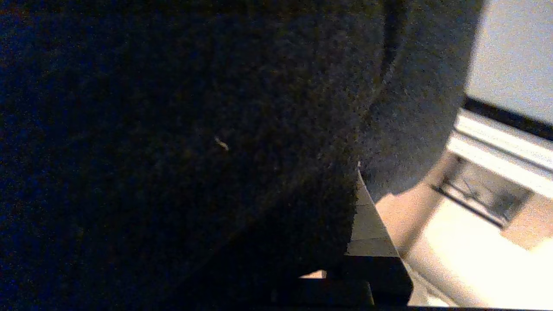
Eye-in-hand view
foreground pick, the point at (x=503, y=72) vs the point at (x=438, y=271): point at (x=503, y=72)
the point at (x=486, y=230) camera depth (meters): 1.89
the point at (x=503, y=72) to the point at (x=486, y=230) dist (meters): 1.86
